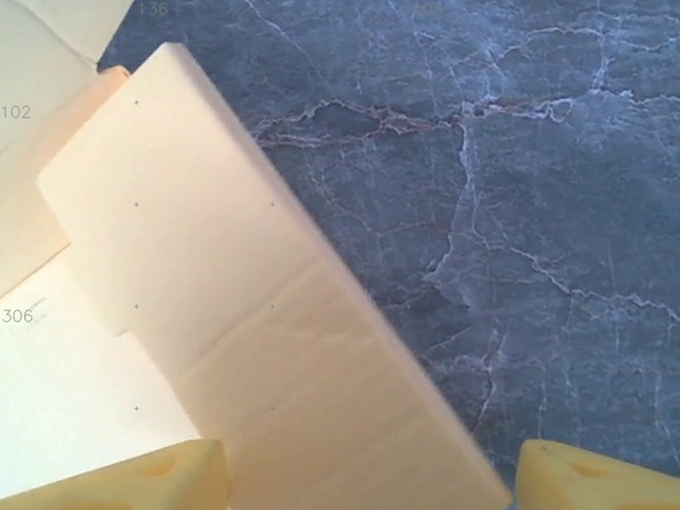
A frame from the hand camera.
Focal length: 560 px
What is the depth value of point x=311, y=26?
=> 144 millimeters
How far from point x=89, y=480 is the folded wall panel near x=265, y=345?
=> 31 millimeters
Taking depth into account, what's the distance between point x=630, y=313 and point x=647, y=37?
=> 68 millimeters
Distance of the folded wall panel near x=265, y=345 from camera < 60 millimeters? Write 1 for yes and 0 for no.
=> 0
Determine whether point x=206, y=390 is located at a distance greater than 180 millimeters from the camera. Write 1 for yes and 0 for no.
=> 0
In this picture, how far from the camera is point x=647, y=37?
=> 133 millimeters
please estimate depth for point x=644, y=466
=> 124 millimeters
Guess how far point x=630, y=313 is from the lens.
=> 128 millimeters
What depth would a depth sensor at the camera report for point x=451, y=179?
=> 136 millimeters
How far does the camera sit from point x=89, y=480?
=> 77 millimeters
